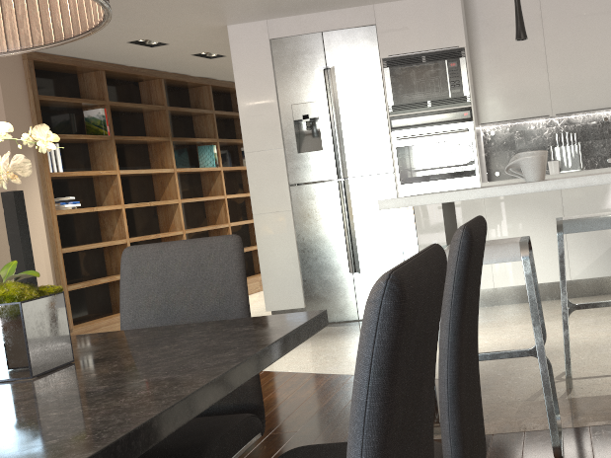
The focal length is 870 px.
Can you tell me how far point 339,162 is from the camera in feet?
23.4

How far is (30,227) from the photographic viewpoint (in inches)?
293

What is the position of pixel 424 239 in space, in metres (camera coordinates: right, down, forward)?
(0.95, 0.08, 6.93)

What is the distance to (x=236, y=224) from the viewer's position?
1029 centimetres

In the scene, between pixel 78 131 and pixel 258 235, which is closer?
pixel 258 235

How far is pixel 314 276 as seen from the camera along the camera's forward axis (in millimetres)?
7212

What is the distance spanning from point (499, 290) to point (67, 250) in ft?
12.0

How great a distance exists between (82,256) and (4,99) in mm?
1632

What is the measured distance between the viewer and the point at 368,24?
273 inches

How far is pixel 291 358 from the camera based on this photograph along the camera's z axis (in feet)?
19.2

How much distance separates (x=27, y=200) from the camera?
746 centimetres

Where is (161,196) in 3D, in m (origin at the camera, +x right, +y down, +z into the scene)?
(-1.46, -0.33, 9.38)

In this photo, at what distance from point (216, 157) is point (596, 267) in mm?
4884

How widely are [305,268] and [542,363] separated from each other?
4351 mm

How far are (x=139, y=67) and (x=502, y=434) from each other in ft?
21.2

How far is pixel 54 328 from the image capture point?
187 centimetres

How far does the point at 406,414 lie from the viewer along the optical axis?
0.89 metres

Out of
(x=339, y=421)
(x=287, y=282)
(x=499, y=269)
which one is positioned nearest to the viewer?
(x=339, y=421)

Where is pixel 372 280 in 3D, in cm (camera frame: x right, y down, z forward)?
(54, 42, 707)

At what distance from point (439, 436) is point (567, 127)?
4293 mm

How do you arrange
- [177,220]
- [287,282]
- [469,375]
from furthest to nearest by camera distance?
1. [177,220]
2. [287,282]
3. [469,375]

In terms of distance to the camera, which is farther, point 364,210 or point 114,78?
point 114,78

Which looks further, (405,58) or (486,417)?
(405,58)
